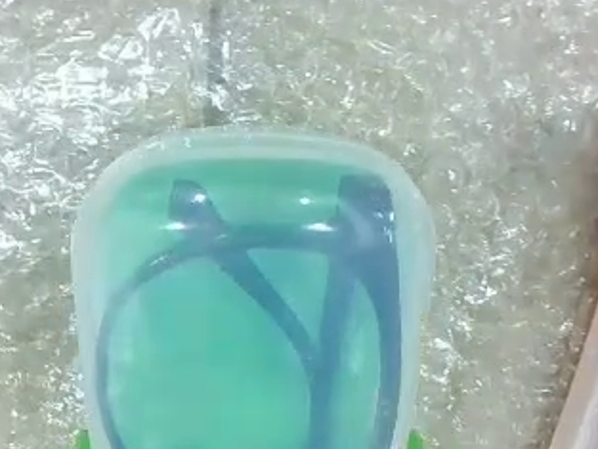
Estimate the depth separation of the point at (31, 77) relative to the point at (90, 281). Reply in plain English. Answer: Just about 1.2 in.
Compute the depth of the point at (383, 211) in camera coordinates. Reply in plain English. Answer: Looks like 4.4 in.
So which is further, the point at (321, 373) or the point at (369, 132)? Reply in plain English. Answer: The farther one is the point at (369, 132).
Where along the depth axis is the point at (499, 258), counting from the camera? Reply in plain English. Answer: The point at (499, 258) sits about 6.0 in away.
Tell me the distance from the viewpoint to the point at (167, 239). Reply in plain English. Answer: 4.3 in.
